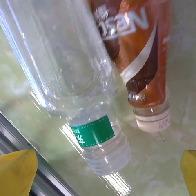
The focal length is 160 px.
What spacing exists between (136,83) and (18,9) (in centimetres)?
9.3

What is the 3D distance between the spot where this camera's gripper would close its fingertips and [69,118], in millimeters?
39

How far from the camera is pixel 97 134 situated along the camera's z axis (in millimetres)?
121

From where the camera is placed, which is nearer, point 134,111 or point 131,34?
point 131,34

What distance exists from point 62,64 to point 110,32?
0.129 feet

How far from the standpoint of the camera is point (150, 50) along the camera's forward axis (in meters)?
0.109

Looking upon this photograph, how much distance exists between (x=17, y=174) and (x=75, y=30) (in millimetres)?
88

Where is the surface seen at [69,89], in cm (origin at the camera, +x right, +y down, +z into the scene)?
(-1.9, -0.5, 10.7)

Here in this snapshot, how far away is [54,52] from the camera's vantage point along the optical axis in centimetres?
10.2

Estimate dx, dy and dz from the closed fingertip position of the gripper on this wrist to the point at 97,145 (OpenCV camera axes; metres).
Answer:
(-0.007, 0.007, 0.029)

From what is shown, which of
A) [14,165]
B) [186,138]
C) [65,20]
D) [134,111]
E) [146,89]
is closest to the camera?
[14,165]

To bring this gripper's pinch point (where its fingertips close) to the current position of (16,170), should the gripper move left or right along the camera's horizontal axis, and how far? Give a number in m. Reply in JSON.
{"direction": "left", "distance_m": 0.045}

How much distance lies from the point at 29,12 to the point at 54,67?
0.034m

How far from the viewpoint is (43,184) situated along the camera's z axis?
0.190 m

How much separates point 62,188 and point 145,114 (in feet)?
0.439

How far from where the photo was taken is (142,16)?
0.098 meters

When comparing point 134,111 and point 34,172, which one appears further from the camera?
point 134,111

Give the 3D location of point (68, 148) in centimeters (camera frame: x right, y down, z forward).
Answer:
(-3.1, 5.5, 17.5)

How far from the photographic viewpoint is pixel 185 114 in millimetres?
168

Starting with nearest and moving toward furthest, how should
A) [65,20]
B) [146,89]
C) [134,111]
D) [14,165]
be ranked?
1. [14,165]
2. [65,20]
3. [146,89]
4. [134,111]

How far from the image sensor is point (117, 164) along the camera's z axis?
129 millimetres

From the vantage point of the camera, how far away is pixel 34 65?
103 millimetres

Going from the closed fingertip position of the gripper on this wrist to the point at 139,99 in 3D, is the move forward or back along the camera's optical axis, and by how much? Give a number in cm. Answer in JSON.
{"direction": "forward", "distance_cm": 3.6}

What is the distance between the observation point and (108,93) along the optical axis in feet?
0.394

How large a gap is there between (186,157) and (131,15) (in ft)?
0.294

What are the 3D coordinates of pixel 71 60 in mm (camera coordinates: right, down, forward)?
(-17, -24, 104)

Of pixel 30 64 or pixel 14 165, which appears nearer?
pixel 14 165
